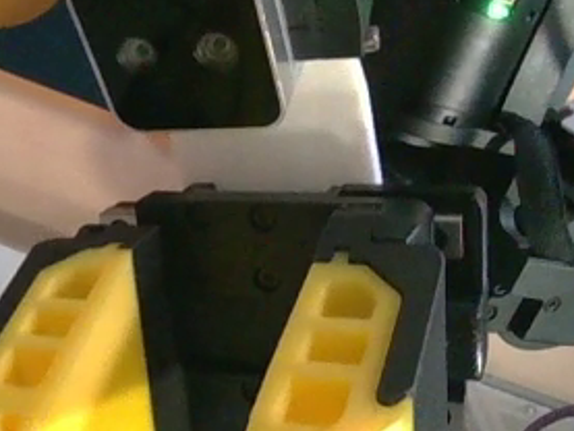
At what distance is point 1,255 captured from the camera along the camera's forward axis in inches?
24.76

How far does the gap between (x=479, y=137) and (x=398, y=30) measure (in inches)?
1.74

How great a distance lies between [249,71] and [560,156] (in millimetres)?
180

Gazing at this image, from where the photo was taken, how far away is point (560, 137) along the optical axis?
322mm

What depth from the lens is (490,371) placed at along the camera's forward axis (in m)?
0.81

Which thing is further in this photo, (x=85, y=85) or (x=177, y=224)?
(x=85, y=85)

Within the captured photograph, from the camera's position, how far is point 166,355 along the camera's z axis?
0.649ft

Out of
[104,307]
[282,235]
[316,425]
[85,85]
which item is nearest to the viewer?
[316,425]

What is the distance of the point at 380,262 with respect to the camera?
0.522ft

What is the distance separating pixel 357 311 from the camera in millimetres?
156

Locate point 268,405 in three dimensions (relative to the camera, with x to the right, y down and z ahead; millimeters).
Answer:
(-3, 31, 134)

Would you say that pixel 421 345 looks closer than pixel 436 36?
Yes

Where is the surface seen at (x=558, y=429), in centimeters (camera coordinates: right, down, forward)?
(24.9, 19.8, 78.5)

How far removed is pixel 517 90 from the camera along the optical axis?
26.0 cm

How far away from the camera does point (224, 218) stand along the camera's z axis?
191mm

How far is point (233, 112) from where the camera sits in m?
0.18

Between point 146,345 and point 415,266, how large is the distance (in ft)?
0.21

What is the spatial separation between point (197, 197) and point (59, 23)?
52.2cm

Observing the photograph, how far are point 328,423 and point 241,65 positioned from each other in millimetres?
77

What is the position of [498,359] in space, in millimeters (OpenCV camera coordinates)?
(199, 137, 803)

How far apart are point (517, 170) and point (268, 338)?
117 millimetres

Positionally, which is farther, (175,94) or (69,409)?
(175,94)

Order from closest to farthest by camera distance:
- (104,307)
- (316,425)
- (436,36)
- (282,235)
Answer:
1. (316,425)
2. (104,307)
3. (282,235)
4. (436,36)
